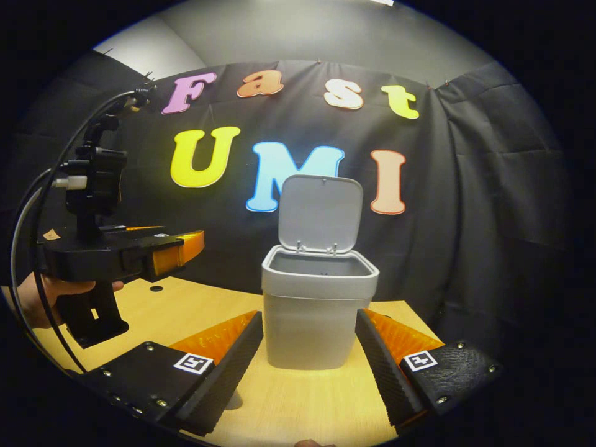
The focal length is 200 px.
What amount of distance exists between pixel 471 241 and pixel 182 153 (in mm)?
1317

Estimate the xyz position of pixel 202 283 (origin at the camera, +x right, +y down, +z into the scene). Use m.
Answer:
(-0.402, 0.279, 0.724)

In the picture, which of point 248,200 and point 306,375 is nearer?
point 306,375

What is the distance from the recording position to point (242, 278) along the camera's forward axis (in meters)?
0.724

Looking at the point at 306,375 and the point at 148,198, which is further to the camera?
the point at 148,198

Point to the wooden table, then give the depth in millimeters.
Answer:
(192,305), 505 millimeters

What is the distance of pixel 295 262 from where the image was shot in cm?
46.7

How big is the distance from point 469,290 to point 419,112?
1012mm

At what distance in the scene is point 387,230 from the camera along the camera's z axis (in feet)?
2.418

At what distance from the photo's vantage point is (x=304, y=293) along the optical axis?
0.286 m

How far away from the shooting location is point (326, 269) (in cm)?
47.5

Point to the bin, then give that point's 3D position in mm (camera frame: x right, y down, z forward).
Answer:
(318, 316), at (32, 172, 288)

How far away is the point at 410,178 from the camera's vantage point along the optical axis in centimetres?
72.8

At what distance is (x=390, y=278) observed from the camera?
74.7 cm

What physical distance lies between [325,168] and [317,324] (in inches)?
23.82

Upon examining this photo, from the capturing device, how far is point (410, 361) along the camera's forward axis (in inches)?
2.24

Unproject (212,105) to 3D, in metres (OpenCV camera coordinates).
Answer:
(-0.409, -0.620, 0.697)

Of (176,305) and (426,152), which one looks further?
(426,152)

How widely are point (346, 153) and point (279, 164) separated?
26.8 centimetres
